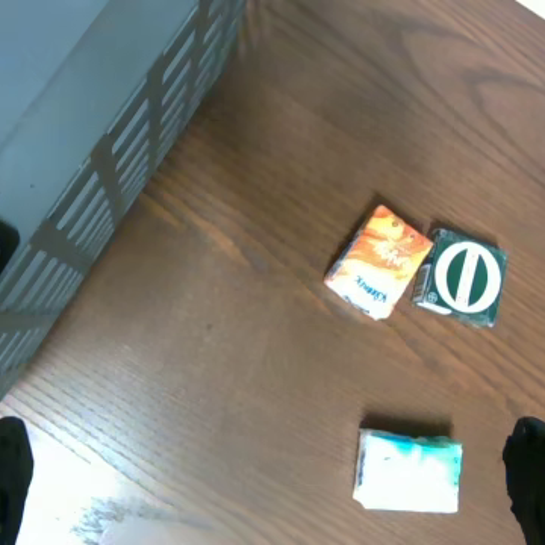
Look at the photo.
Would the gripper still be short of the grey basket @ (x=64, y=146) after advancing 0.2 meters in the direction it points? nope
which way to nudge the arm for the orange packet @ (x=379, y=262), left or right right
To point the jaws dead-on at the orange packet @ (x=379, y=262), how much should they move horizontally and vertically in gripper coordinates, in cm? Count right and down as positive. [8.6, 8.3]
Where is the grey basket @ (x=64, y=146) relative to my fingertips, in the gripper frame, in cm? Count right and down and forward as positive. [-7.1, -3.6, 10.6]
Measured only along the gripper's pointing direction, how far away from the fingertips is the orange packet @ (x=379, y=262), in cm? 26.6
